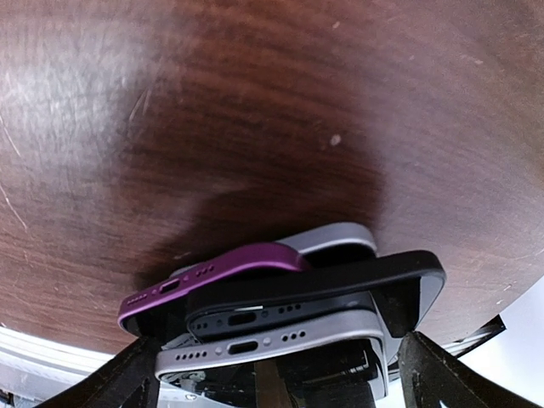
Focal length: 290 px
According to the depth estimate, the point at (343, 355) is 6 cm from the camera.
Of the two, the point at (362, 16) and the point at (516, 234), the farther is the point at (516, 234).
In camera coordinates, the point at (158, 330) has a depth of 8 cm.
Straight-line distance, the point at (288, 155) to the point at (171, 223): 4 cm.
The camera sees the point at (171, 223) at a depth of 7 cm.
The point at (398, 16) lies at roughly 5 cm from the camera.
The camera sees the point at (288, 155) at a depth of 7 cm.
